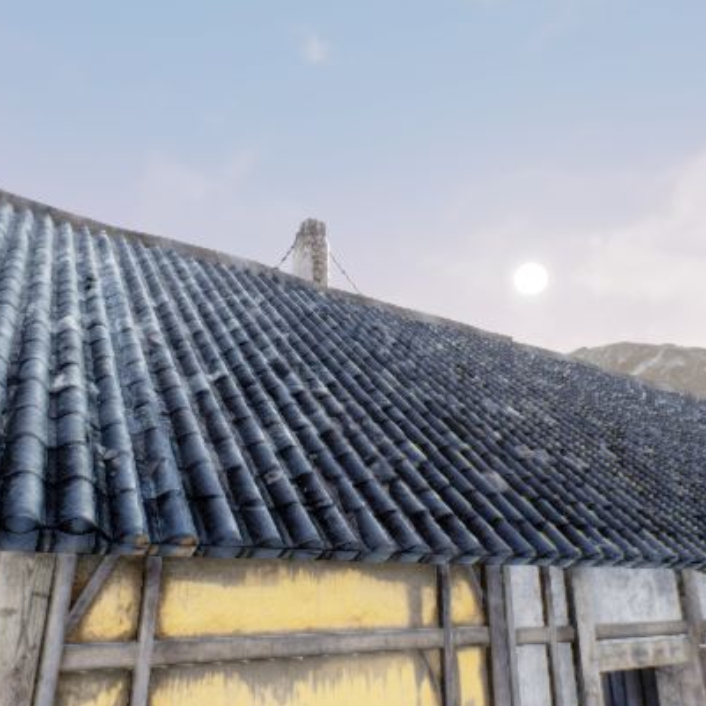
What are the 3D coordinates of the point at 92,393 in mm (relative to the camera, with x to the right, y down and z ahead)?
(-1333, 209, 2742)

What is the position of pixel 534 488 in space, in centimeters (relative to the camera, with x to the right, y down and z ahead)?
(118, 90, 396)

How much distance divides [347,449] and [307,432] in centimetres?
25

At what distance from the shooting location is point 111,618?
2.40m

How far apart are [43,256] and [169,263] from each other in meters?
1.62

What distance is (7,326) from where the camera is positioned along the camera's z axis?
2878mm

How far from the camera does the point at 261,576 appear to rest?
286cm

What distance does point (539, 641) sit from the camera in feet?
12.6

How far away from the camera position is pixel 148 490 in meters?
2.25

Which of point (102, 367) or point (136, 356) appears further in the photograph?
point (136, 356)

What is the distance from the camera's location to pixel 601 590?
4356 millimetres

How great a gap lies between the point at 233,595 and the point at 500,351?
6.12 metres

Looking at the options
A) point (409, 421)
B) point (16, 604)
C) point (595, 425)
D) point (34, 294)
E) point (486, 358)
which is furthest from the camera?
point (486, 358)

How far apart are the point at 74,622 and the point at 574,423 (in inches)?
197

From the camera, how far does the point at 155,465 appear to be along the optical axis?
236 cm

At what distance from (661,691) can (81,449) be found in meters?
4.94

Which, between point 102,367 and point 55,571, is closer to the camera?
point 55,571

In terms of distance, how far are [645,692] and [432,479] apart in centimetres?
388

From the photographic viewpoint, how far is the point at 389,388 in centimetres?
454

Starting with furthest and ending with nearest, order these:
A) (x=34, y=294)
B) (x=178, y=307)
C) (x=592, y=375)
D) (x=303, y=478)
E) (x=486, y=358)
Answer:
(x=592, y=375)
(x=486, y=358)
(x=178, y=307)
(x=34, y=294)
(x=303, y=478)

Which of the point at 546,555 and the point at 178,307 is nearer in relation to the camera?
the point at 546,555

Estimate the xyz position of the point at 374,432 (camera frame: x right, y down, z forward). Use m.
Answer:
(0.12, 0.51, 3.66)

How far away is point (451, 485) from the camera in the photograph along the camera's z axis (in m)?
3.51
